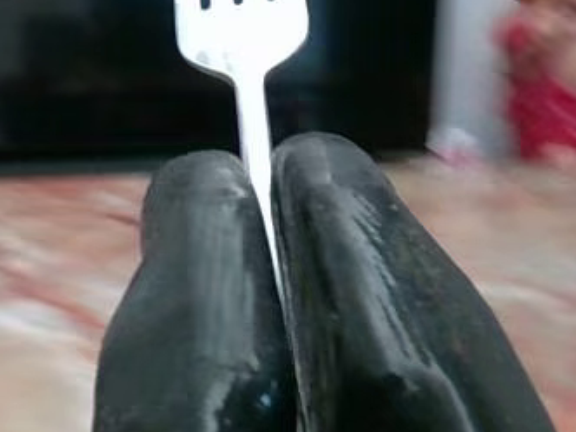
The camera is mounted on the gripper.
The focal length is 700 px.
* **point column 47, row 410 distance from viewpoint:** 40cm.
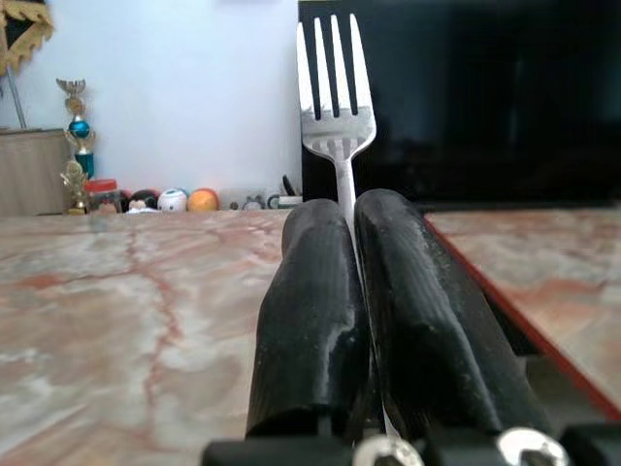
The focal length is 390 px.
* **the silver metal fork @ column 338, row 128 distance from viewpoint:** 11cm.
